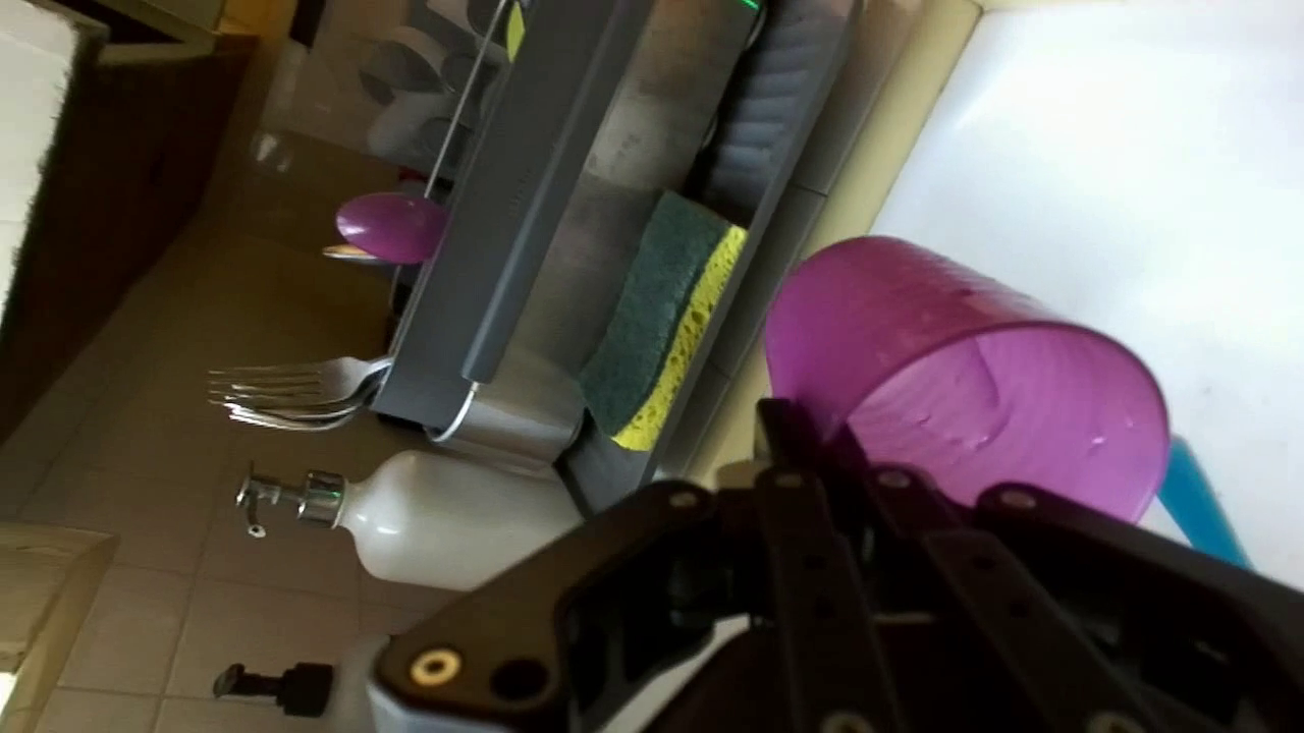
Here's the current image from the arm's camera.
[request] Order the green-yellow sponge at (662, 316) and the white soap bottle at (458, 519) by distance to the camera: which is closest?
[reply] green-yellow sponge
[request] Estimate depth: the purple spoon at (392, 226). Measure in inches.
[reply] 13.8
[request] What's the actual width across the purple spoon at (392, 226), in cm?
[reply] 4.7
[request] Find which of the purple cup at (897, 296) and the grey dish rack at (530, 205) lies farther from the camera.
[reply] grey dish rack
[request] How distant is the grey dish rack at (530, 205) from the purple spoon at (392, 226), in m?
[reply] 0.066
